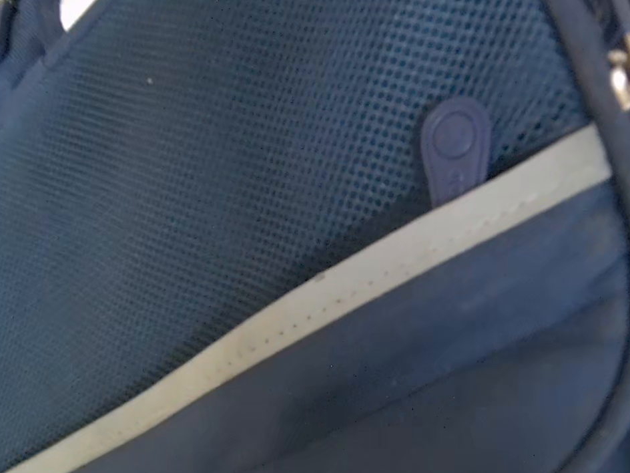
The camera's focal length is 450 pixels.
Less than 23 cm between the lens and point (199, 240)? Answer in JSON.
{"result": true}
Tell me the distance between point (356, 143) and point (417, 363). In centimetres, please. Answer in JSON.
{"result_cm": 4.6}
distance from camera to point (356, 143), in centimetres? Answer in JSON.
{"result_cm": 10.0}
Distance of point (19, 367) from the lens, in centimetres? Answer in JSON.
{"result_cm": 14.8}
